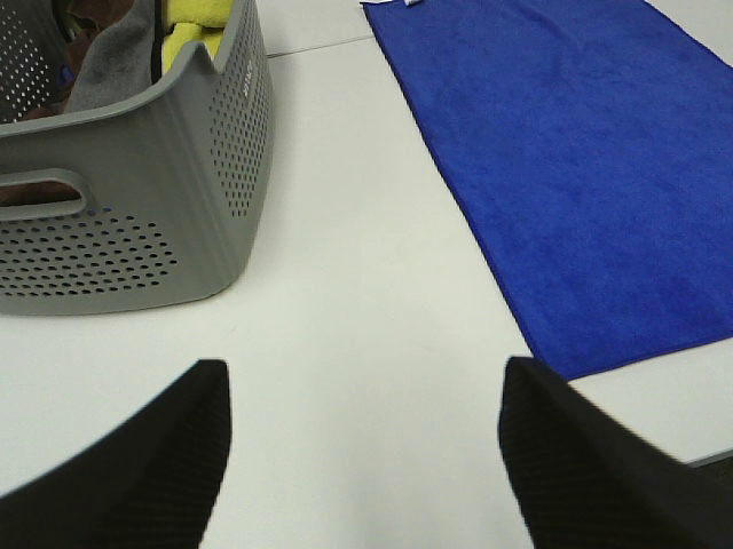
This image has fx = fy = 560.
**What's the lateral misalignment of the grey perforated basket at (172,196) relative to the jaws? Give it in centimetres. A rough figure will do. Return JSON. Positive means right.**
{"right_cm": -12}

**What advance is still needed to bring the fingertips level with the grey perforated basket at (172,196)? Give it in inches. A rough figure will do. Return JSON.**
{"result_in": 10}

